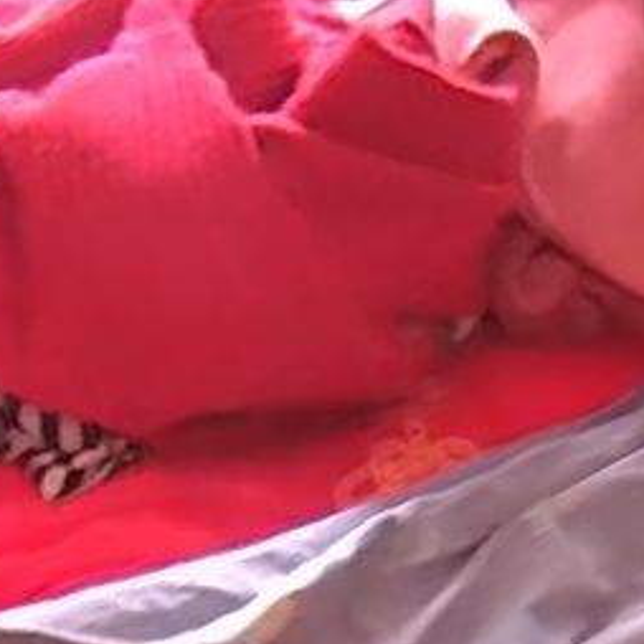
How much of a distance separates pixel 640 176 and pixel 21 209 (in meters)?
0.27

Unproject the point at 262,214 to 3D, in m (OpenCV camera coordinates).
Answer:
(-0.025, -0.044, 0.619)

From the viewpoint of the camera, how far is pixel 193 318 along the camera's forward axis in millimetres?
622

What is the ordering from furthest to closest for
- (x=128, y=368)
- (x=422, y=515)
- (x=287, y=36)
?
1. (x=287, y=36)
2. (x=128, y=368)
3. (x=422, y=515)

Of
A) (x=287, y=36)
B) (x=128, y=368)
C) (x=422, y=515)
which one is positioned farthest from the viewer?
(x=287, y=36)

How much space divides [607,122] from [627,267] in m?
0.06

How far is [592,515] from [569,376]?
0.399 feet

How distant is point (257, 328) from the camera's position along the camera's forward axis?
62.7 centimetres

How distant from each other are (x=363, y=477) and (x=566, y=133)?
6.85 inches

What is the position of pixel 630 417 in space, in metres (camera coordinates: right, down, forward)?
(0.127, 0.040, 0.623)

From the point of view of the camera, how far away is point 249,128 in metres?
0.62

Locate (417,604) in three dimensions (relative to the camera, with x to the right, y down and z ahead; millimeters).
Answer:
(33, 99, 514)

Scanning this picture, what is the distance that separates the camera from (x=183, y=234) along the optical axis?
618 mm

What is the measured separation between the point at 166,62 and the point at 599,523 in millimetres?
271

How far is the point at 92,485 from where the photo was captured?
2.121ft

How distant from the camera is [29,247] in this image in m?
0.62

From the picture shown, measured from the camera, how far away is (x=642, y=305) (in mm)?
676

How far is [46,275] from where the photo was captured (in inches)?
24.45

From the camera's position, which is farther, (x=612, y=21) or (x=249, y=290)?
(x=612, y=21)

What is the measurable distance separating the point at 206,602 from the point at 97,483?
20.1 cm

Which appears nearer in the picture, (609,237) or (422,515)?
(422,515)

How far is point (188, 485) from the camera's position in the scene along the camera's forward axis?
2.126ft

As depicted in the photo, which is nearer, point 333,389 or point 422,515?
point 422,515
